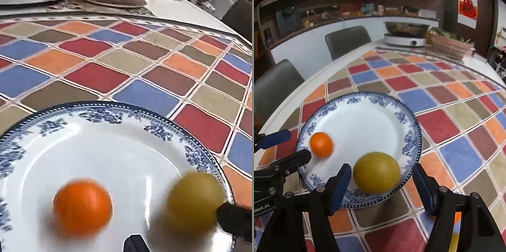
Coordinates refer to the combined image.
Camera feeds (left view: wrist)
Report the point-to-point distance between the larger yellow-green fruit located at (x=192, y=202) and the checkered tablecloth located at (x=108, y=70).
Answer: 24.9 cm.
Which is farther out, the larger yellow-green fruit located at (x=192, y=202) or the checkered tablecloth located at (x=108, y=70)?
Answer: The checkered tablecloth.
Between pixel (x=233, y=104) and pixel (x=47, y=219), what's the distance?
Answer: 31.3 cm.
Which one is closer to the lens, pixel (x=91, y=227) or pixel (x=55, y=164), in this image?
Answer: Pixel (x=91, y=227).
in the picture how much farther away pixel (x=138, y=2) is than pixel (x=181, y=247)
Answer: 50.7 cm.
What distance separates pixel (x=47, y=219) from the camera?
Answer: 17.7 cm.
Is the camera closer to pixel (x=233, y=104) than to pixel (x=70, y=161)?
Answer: No.
